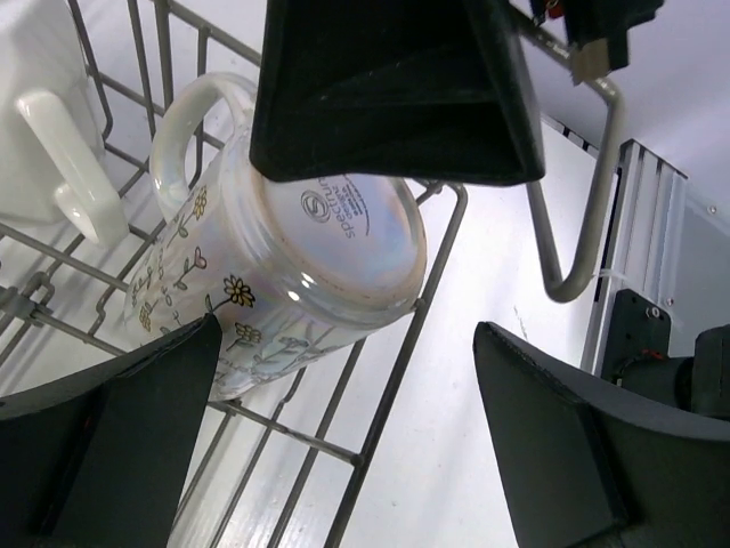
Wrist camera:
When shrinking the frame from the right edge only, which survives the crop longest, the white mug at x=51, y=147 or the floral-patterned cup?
the white mug
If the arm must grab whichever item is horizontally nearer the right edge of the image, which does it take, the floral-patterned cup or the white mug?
the floral-patterned cup
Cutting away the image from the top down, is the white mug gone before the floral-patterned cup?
yes
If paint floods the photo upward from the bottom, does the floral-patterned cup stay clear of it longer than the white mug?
no
